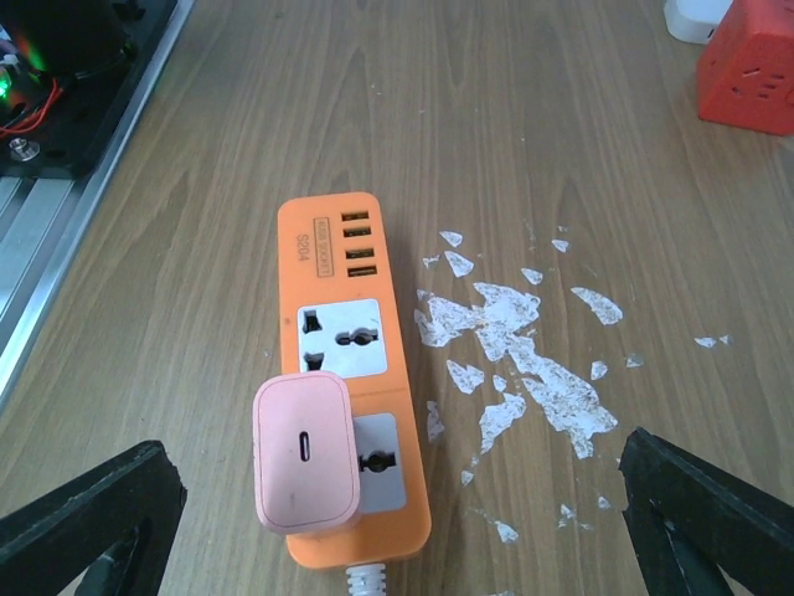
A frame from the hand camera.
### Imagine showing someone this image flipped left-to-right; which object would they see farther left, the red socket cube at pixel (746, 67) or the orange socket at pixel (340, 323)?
the red socket cube

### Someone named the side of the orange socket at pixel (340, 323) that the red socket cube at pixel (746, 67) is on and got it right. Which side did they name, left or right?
right

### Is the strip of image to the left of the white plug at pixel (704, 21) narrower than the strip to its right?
no

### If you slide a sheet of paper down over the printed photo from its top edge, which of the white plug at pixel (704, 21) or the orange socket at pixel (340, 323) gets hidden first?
the white plug

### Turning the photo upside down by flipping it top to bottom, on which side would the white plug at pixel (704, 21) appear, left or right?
right

